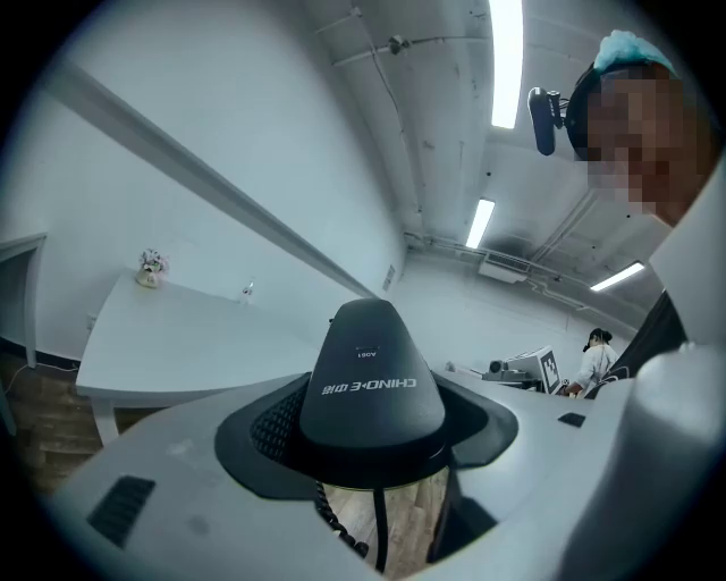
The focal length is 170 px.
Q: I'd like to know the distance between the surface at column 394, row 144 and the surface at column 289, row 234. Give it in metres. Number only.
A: 1.73
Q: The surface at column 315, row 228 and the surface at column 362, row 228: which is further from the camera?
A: surface at column 362, row 228
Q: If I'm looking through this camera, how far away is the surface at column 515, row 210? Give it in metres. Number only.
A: 2.07
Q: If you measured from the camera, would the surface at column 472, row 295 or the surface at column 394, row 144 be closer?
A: surface at column 394, row 144
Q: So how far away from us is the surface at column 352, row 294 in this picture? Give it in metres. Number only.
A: 2.71
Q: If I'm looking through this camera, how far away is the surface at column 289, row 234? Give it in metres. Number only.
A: 1.43
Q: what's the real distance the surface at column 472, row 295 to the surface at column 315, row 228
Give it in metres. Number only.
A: 3.58
